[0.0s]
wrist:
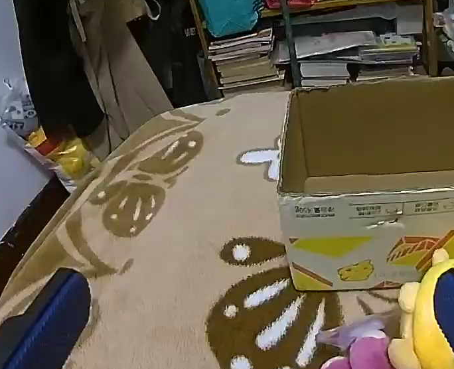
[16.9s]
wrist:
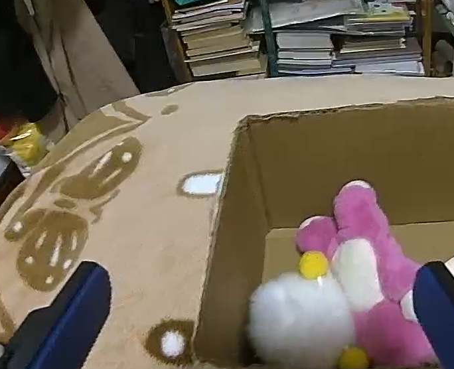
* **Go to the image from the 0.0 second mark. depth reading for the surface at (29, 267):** 45.5 centimetres.
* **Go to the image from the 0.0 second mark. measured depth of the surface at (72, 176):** 124.0 centimetres.
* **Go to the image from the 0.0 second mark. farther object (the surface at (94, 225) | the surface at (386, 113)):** The surface at (94, 225).
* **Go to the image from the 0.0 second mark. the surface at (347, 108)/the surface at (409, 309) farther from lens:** The surface at (347, 108).
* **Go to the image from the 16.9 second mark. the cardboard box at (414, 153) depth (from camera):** 23.0 centimetres.
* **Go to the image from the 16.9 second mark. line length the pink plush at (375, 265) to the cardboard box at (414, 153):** 7.5 centimetres.
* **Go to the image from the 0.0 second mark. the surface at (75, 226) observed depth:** 48.8 centimetres.
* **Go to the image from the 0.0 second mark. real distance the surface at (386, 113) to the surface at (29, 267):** 43.7 centimetres.
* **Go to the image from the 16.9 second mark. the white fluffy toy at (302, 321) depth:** 20.1 centimetres.
